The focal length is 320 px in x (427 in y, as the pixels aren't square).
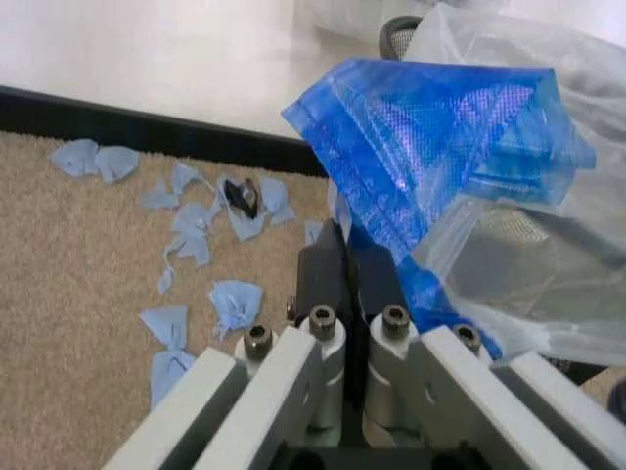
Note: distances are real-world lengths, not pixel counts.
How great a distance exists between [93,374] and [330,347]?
0.314 meters

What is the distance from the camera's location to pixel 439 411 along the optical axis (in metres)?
0.069

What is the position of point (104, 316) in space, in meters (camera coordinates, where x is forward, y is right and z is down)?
(0.329, -0.220, 0.063)

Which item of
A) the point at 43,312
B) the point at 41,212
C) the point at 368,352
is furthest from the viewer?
the point at 41,212

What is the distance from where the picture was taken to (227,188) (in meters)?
0.464

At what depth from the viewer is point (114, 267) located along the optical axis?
14.24 inches

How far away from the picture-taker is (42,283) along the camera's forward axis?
1.081 ft

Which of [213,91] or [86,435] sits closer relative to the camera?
[86,435]

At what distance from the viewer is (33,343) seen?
297 millimetres

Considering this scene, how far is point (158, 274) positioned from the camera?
0.374m

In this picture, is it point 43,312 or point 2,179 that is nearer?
point 43,312

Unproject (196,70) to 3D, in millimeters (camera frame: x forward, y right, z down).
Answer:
(435, -161, -171)

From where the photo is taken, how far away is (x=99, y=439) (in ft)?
0.891

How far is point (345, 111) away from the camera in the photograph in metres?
0.116

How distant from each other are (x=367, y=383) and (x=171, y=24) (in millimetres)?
434

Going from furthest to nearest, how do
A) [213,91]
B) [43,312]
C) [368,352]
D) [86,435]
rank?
[213,91] → [43,312] → [86,435] → [368,352]

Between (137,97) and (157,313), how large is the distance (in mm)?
241

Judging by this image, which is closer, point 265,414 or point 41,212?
point 265,414

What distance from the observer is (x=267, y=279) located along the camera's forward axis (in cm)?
41.6

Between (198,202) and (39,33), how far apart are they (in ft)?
0.765

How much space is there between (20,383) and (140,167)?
24.6cm

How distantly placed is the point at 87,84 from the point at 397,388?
0.500 metres

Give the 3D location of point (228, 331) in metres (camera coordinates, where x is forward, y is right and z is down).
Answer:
(0.361, -0.096, 0.082)
